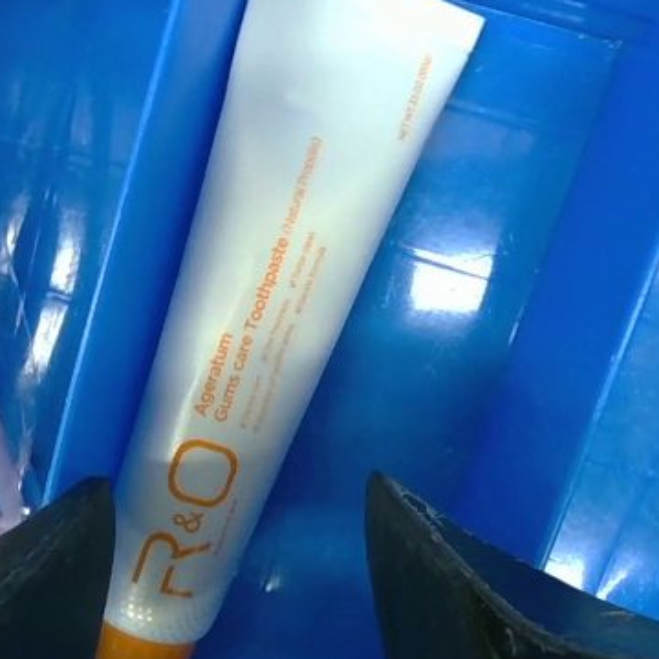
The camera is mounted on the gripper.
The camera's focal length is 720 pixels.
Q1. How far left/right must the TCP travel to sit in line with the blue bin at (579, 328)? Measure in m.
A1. right: 0.063

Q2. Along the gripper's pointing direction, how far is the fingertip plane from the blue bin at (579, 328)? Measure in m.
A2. 0.013

